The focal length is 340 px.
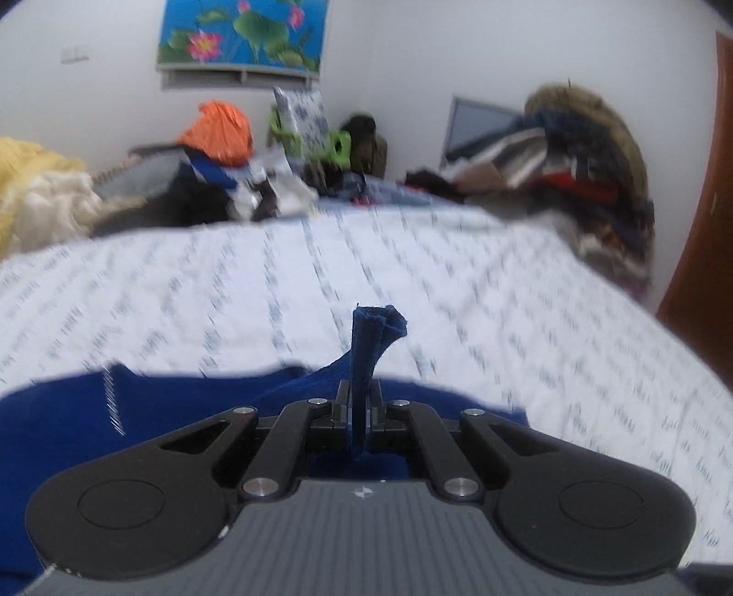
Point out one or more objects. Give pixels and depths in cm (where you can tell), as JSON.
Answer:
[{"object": "brown door", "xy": [701, 206]}, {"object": "white bed sheet", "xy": [320, 274], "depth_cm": 43.1}, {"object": "dark blue garment", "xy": [92, 440], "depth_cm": 17.2}]

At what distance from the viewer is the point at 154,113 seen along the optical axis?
1475mm

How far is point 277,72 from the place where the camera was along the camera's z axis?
1880 mm

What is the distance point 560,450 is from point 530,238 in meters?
0.702

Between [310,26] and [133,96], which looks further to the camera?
[310,26]

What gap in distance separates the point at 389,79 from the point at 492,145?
4.639 ft

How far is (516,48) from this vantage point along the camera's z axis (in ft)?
5.008

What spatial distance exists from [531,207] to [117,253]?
1.636 meters

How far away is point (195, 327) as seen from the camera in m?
0.310

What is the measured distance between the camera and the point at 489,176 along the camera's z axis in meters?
1.408

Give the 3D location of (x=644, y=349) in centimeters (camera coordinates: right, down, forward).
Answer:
(41.3, 6.2, 36.9)

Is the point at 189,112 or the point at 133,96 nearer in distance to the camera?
the point at 133,96

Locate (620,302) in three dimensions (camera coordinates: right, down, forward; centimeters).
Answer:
(47.0, -0.8, 49.2)

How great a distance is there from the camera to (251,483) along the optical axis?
0.059 metres

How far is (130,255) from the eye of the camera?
0.419 m

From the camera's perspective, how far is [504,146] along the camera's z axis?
1.337 meters

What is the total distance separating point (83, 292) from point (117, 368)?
0.185m

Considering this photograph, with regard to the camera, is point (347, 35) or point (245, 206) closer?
point (245, 206)
